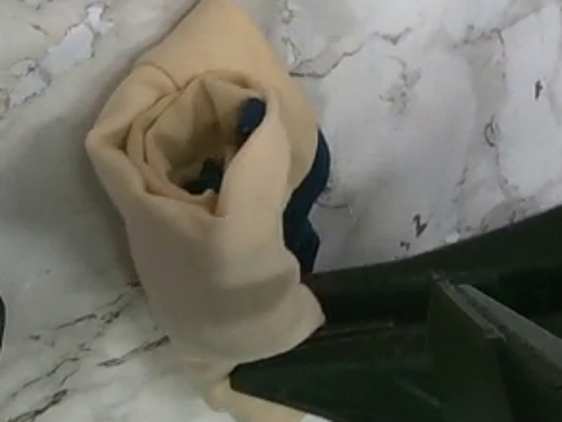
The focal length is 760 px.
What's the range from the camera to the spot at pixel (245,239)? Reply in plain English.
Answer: Its depth is about 14.8cm.
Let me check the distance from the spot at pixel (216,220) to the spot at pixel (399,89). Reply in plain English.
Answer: They're about 11.2cm apart.
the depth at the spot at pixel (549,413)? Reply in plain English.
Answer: 9.2cm, roughly.
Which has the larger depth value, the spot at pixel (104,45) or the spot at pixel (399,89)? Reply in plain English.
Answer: The spot at pixel (399,89) is the farther one.
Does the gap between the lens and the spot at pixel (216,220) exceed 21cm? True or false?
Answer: false
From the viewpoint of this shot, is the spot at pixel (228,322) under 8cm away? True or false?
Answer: false
